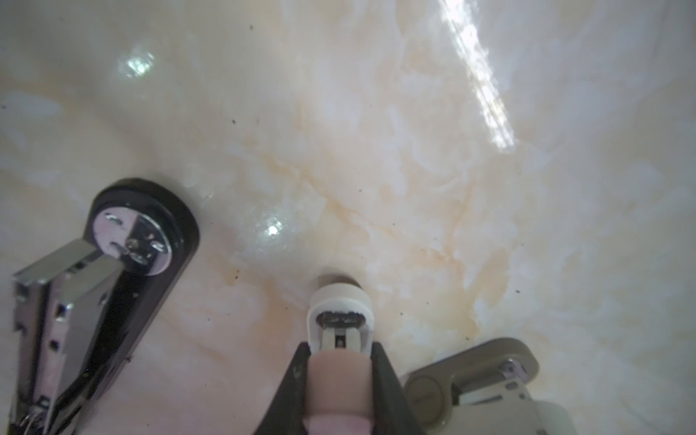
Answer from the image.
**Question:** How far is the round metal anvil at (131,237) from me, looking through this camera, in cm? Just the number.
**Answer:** 9.1

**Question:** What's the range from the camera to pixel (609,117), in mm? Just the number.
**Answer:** 75

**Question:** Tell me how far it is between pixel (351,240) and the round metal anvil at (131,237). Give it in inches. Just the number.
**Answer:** 3.3

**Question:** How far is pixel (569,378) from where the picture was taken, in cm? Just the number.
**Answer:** 13.0

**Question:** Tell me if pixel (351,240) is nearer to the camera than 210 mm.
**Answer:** Yes.

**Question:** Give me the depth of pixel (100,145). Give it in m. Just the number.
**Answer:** 0.086

